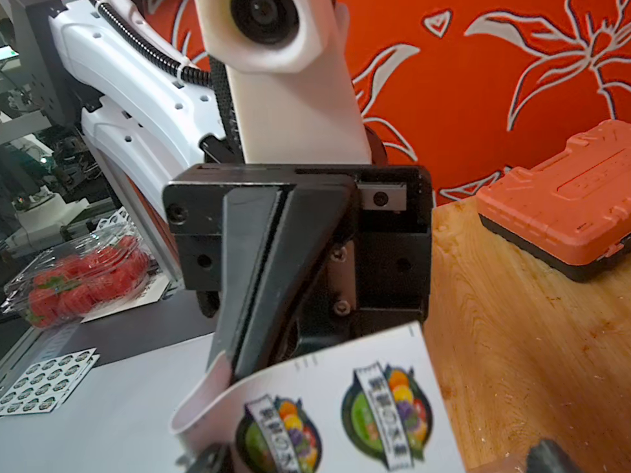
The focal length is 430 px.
the point at x=441, y=47 depth (from camera) - 64 cm
the point at x=141, y=410 depth (from camera) - 57 cm
the point at x=538, y=100 depth (from camera) - 66 cm
the point at x=596, y=217 depth (from camera) - 45 cm
the point at x=306, y=181 depth (from camera) - 15 cm
the point at x=595, y=248 depth (from camera) - 43 cm
